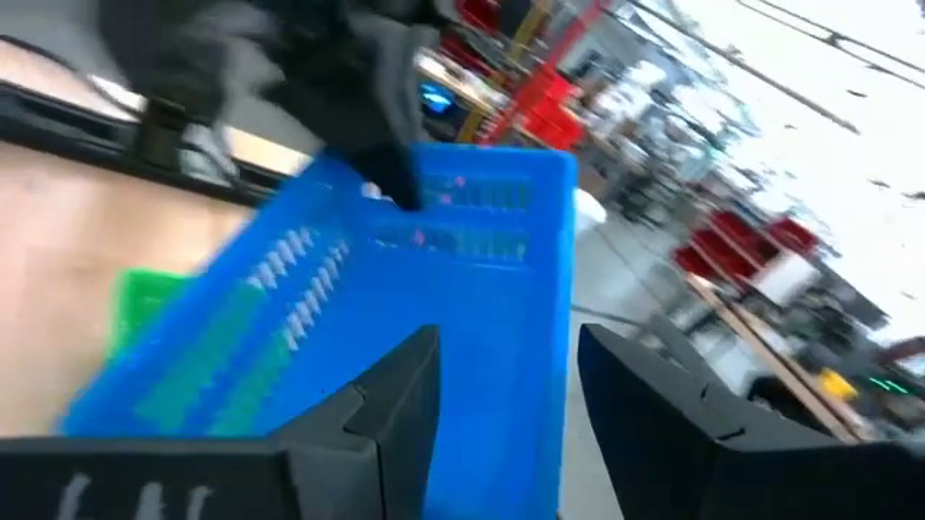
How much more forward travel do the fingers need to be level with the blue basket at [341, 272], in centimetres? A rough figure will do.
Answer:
11
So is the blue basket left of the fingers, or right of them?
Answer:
left
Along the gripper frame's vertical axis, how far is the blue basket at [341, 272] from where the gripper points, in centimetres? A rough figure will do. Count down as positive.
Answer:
3
